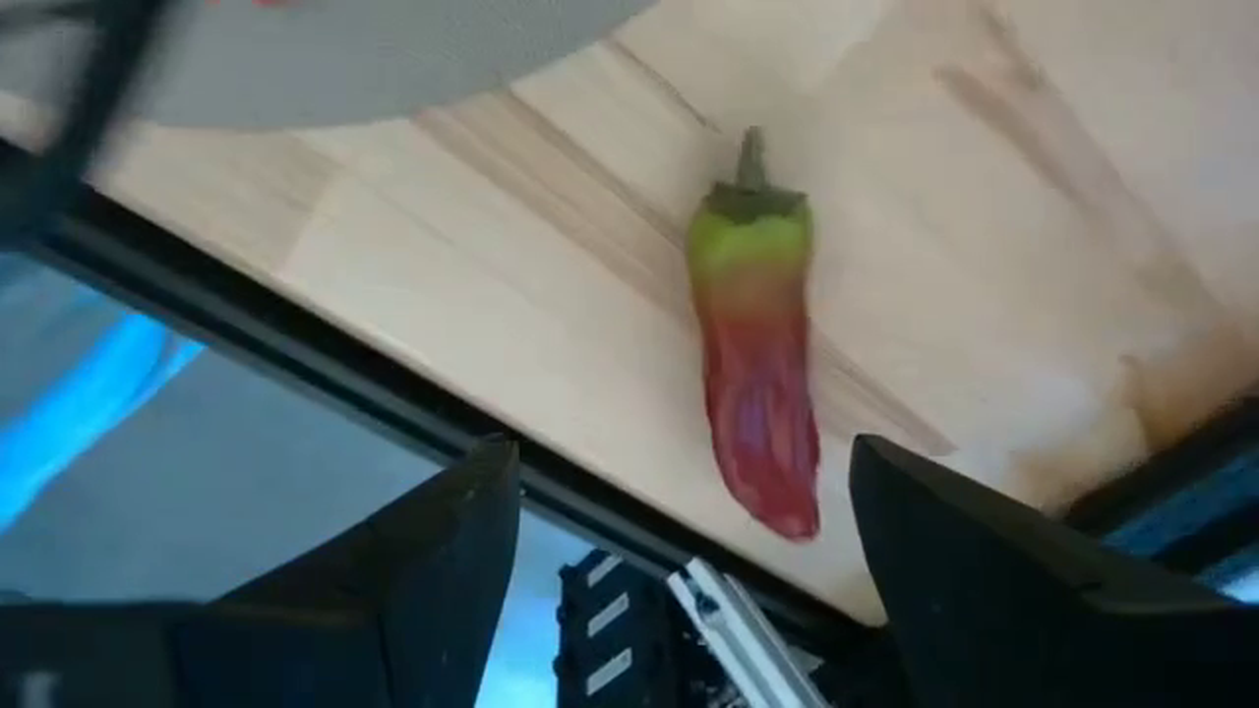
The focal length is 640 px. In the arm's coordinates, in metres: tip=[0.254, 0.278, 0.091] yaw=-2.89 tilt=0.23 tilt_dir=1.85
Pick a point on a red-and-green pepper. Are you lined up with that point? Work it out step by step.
Red-and-green pepper: pixel (758, 345)
Where the gripper would land: (659, 241)
Gap right in the image ≈ 0.027 m
Gap up in the image ≈ -0.020 m
Image right, in the arm's axes = (cos(yaw), sin(yaw)) = (cos(-2.89), sin(-2.89)) = (-0.969, -0.249)
Image up, in the arm's axes = (-sin(yaw), cos(yaw)) = (0.249, -0.969)
Move = gap right · image right + gap up · image up = 0.027 · (-0.969, -0.249) + (-0.020) · (0.249, -0.969) = (-0.031, 0.013) m
New position = tip + move = (0.254, 0.278) + (-0.031, 0.013) = (0.223, 0.291) m
Length of the move = √((-0.031)² + 0.013²) = 0.034 m
Lined up (within 0.02 m)? 0.034 ≥ 0.02, so no
